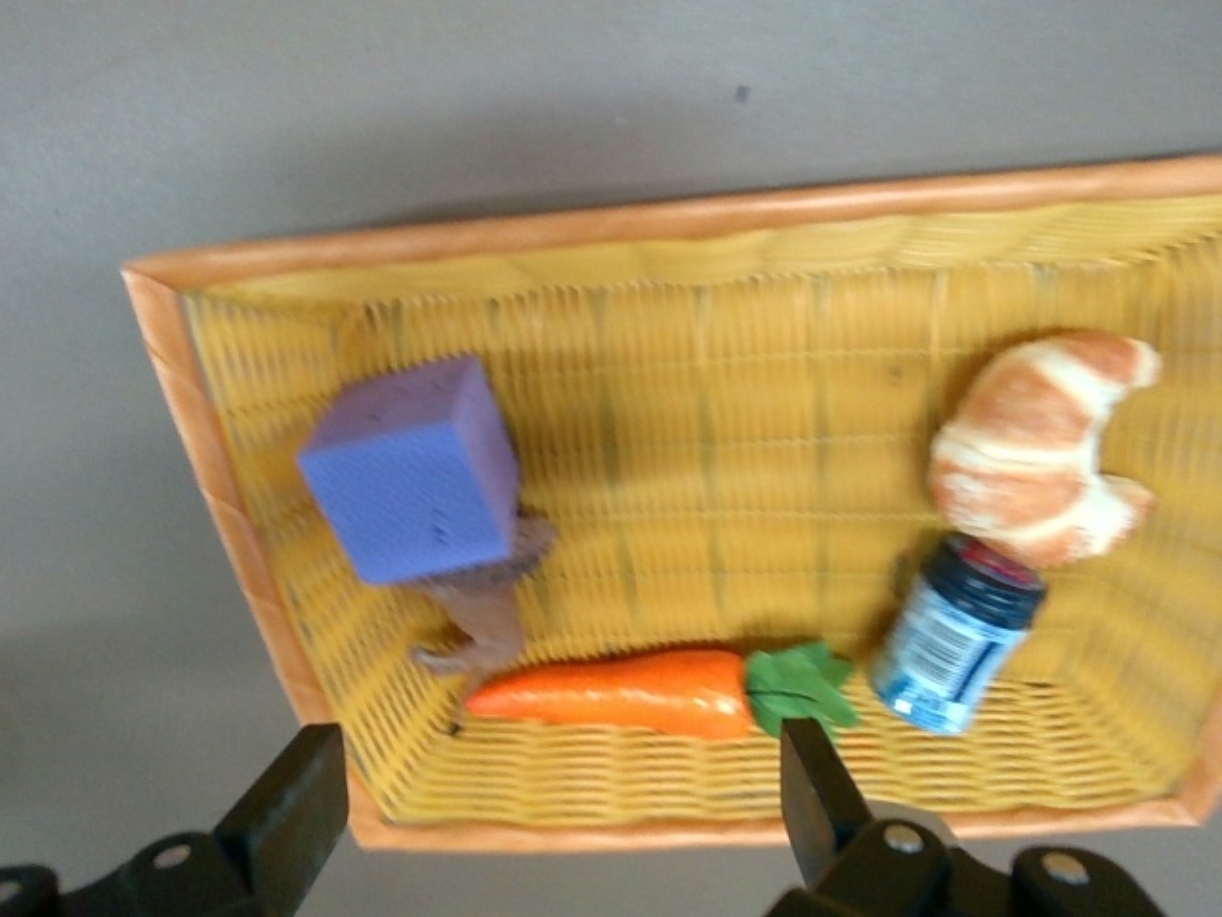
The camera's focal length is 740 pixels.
Question: Could you tell me the width of the purple cube near [409, 463]? Answer in cm. Tell me briefly.
Answer: About 7.8 centimetres across.

Question: Could you figure out which of the yellow basket near [728, 373] and the purple cube near [409, 463] is farther away? Tell me briefly.
Answer: Probably the yellow basket.

